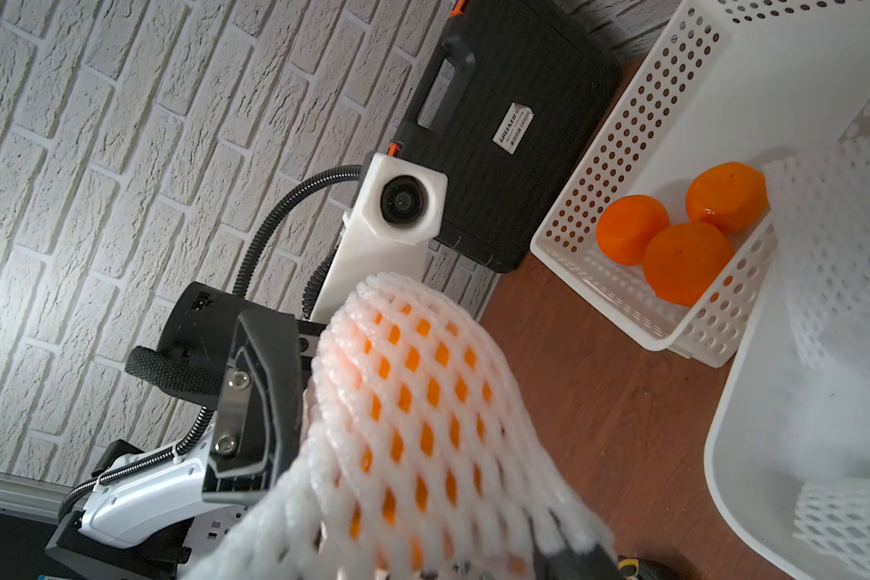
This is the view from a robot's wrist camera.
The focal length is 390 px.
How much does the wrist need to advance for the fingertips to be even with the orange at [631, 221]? Approximately 33.6 cm.
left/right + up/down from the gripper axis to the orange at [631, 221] The gripper should go 21.4 cm right and 3.6 cm down.
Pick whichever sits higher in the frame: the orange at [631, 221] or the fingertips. The orange at [631, 221] is higher in the frame.
